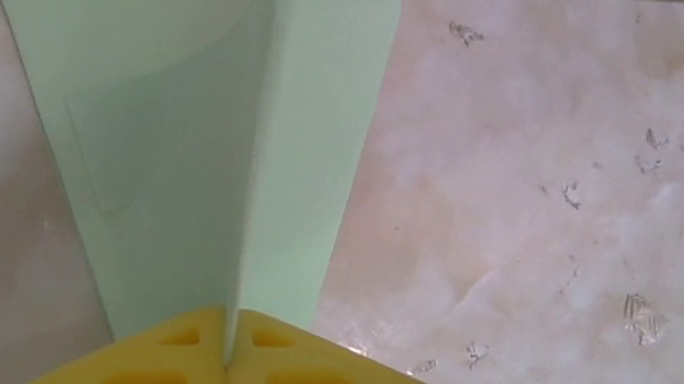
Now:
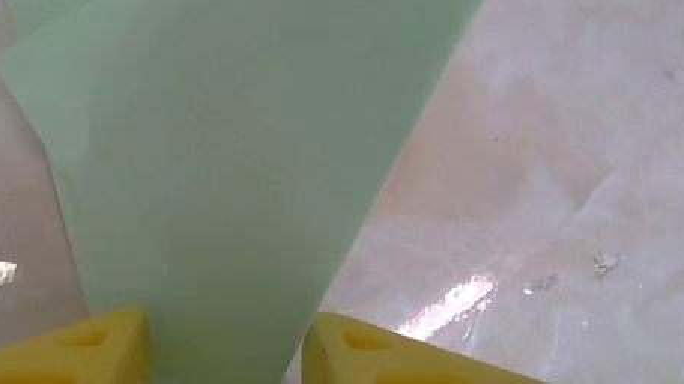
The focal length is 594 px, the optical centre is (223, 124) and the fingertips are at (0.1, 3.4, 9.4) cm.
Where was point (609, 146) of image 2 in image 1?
[489, 247]
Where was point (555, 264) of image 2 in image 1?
[434, 349]
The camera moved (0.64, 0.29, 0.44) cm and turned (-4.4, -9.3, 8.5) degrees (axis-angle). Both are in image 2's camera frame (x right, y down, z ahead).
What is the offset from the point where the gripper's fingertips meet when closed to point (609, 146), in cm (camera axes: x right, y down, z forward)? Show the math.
Same point in image 1: (489, 247)
Lens distortion: small, but the shift is too small to rely on once the turn is undone
Estimated depth ≈ 13.4 cm
Right of the camera = (x - centre x) × depth / focal length = (609 - 223) × 13.4 / 594 = 8.7 cm
Down from the camera = (y - centre y) × depth / focal length = (146 - 124) × 13.4 / 594 = 0.5 cm
Offset = (right, down, depth) - fingertips = (8.7, 0.5, 13.4) - (0.1, 3.4, 9.4) = (8.6, -2.9, 4.0) cm
Between the fingers? no
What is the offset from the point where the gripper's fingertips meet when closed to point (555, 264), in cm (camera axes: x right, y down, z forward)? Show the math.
Same point in image 1: (434, 349)
Lens distortion: small
With the camera's turn undone = (434, 349) rotated by (4.4, 9.3, -8.5) degrees = (573, 271)
Disparity in x = 573 - 555 = 18 px
Pixels from centre = 573 - 223 = 350 px
Depth = (focal length × move right - pixels from centre × move ahead) / disparity = (594 × 0.64 - 350 × 0.44) / 18 = (380.16 - 154) / 18 = 226.16 / 18 = 12.6 cm
Right of the camera = (x - centre x) × depth / focal length = (555 - 223) × 12.6 / 594 = 7.0 cm
Down from the camera = (y - centre y) × depth / focal length = (264 - 124) × 12.6 / 594 = 3.0 cm
Offset = (right, down, depth) - fingertips = (7.0, 3.0, 12.6) - (0.1, 3.4, 9.4) = (6.9, -0.4, 3.2) cm
Between the fingers? no
